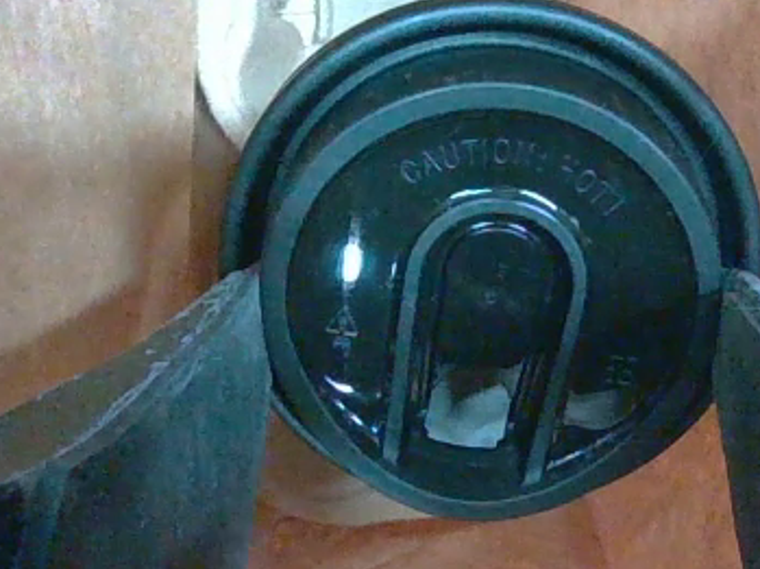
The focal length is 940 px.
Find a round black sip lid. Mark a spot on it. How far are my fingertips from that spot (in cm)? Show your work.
Where the fingertips would meet: at (495, 290), depth ≈ 15.0 cm
Round black sip lid: at (493, 203), depth ≈ 14.2 cm
Ahead = object depth - fingertip depth = 14.2 - 15.0 = -0.8 cm
Right of the fingertips ≈ 0.0 cm
Down from the fingertips ≈ -1.4 cm
Distance = √(ahead² + right² + down²) = √((-0.8)² + 0.0² + (-1.4)²) = 1.6 cm
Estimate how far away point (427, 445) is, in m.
0.145
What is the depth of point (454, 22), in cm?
15.0
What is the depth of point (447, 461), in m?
0.145
